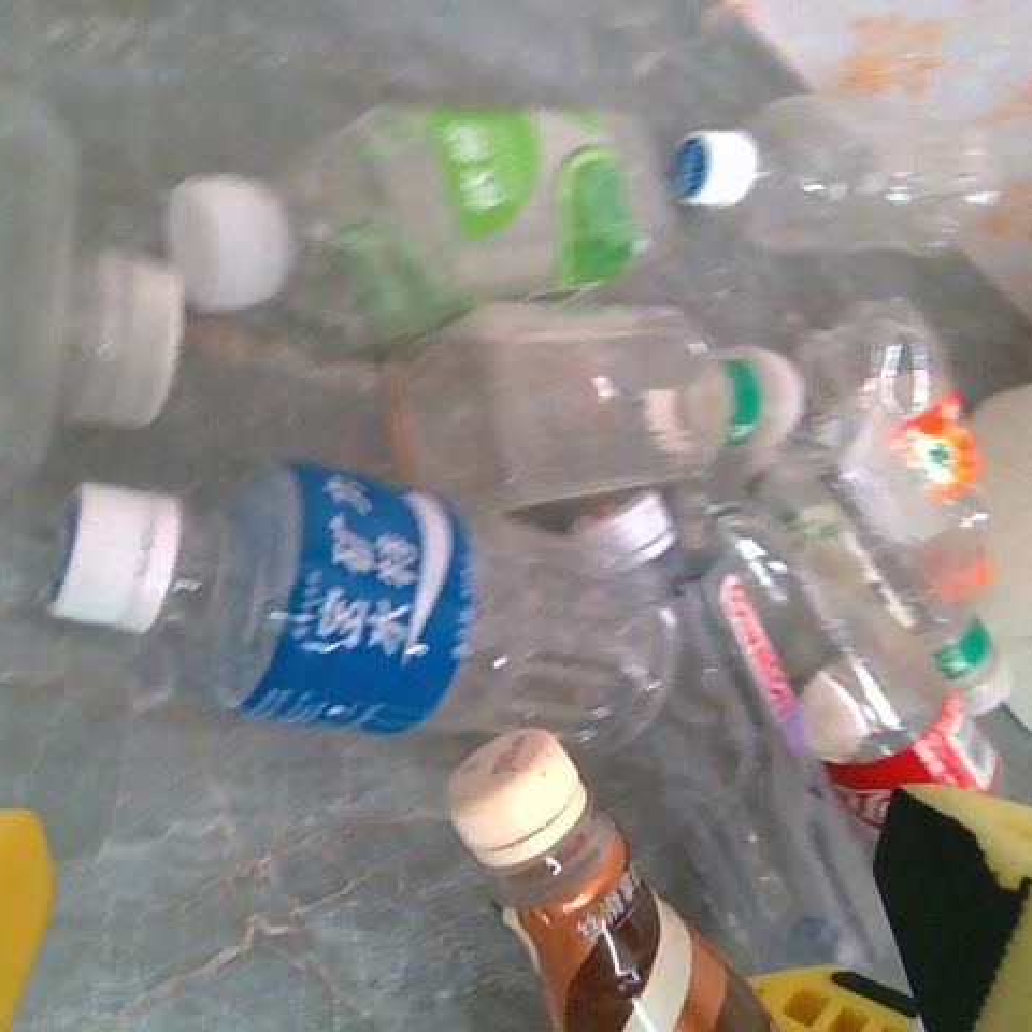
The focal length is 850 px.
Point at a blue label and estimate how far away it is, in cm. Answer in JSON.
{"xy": [370, 650], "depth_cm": 18.9}
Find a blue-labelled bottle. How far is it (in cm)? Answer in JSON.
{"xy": [342, 600], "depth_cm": 18.4}
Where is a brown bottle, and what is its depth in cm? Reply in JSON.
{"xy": [620, 962], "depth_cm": 19.4}
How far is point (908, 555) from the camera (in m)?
0.36
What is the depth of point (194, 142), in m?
0.25
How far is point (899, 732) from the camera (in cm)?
31.8
